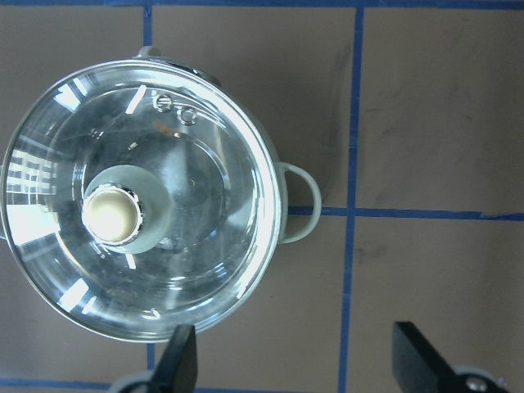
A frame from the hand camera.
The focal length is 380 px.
Hey, is the hand aimed at the lid near (141,208) to within about 5 cm?
No

What's the along-axis gap between the gripper tips and the lid near (141,208) in cm?
About 11.2 cm

